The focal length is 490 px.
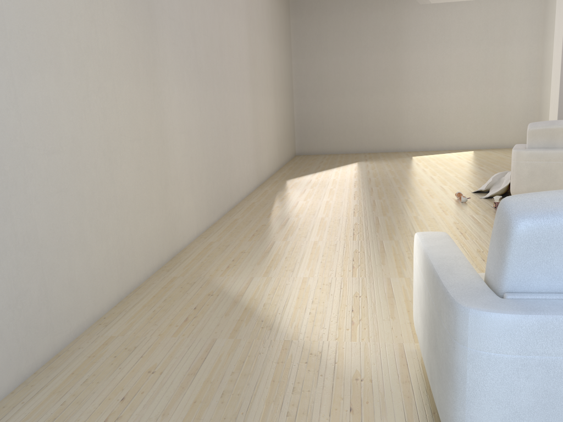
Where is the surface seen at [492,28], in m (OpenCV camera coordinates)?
(4.54, -3.92, 10.47)

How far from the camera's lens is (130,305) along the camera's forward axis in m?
2.89

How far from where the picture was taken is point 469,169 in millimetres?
7878

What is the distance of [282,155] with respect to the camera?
377 inches

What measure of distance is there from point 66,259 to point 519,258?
2.05 m

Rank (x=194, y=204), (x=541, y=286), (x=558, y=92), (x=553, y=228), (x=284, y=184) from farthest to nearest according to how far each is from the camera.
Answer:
1. (x=558, y=92)
2. (x=284, y=184)
3. (x=194, y=204)
4. (x=541, y=286)
5. (x=553, y=228)

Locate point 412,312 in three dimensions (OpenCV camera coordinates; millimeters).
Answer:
(698, 545, 2606)

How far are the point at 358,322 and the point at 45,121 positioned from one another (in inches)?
71.5

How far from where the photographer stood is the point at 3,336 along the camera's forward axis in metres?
1.99

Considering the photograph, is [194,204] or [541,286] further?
[194,204]

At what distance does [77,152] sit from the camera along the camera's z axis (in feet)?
8.34

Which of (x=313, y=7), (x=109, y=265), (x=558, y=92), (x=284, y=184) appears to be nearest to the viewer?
(x=109, y=265)

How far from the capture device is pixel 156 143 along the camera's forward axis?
11.6ft

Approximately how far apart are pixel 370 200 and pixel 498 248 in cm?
438

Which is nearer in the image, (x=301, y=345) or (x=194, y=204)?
(x=301, y=345)

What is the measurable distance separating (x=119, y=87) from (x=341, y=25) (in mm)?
8923

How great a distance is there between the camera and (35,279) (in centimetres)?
219

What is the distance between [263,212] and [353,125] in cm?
660

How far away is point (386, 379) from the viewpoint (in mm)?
1987

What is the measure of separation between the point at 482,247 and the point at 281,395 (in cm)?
239

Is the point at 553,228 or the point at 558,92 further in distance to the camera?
the point at 558,92

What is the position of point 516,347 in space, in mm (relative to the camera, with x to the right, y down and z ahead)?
(594, 345, 1231)

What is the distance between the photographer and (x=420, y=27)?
1068 cm
